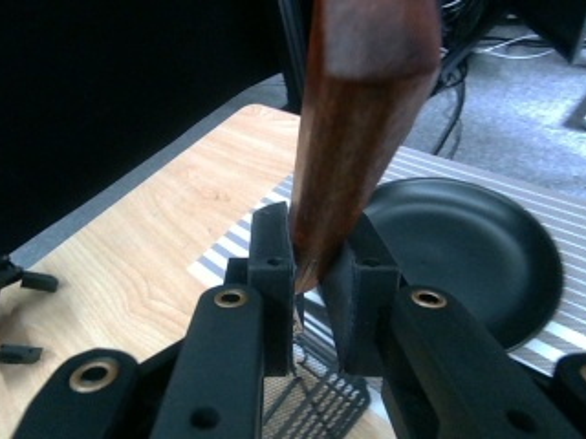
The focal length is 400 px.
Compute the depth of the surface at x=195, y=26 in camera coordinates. 88.2 cm
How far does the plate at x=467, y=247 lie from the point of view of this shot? 39.6 cm
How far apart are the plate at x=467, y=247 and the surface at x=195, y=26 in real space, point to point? 77.7 cm
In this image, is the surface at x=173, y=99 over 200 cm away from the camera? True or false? false
